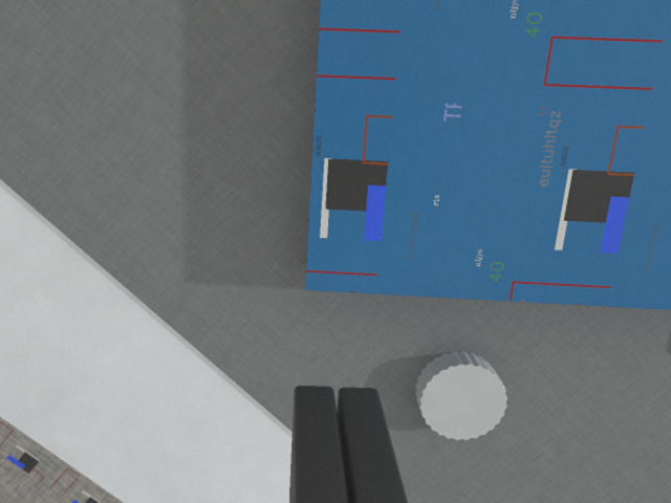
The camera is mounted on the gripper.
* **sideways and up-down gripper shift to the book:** 3 inches to the right / 1 inch up.
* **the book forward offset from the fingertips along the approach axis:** 5 inches.
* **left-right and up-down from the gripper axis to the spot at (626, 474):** 6 inches to the right / 5 inches down.
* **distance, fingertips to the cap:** 6 inches.
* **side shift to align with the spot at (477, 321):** 3 inches to the right.
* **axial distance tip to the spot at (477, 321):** 6 inches.
